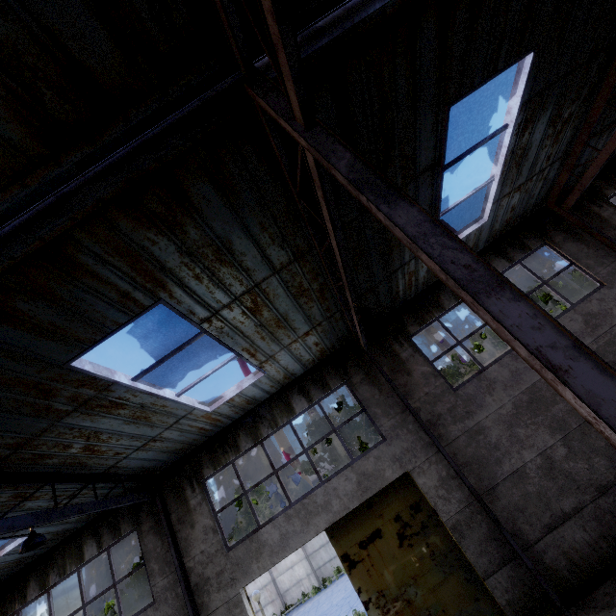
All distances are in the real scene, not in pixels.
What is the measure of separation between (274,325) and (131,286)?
3.44m

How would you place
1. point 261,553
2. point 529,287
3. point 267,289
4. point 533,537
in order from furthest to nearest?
point 529,287, point 261,553, point 533,537, point 267,289

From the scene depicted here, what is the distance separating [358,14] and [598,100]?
7.94 meters

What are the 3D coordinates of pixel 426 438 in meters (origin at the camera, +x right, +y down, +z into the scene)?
(3.36, 3.69, 8.71)

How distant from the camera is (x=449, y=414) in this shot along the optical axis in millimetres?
8805

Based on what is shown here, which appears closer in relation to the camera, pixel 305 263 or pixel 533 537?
pixel 305 263

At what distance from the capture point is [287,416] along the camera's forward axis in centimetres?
988

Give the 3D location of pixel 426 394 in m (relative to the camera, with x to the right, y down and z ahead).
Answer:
(3.53, 2.56, 9.16)

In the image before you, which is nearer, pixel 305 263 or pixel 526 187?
pixel 305 263

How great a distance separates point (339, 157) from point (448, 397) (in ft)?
27.4

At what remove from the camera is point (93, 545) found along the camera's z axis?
383 inches

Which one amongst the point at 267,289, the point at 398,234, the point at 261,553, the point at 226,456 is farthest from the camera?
the point at 226,456

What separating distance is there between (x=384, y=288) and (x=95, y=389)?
7388 mm

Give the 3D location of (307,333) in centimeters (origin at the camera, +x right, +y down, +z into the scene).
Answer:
(-1, 71, 862)

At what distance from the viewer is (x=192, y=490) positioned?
9680 mm

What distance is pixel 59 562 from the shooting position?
32.1 ft

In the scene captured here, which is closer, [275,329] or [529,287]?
[275,329]

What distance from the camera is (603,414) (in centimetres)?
156

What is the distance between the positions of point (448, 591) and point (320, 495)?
12.1ft

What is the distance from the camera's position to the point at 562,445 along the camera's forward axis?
312 inches

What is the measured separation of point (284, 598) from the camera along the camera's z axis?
2167 centimetres

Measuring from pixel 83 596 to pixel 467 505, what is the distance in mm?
11537

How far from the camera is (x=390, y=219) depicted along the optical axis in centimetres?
228
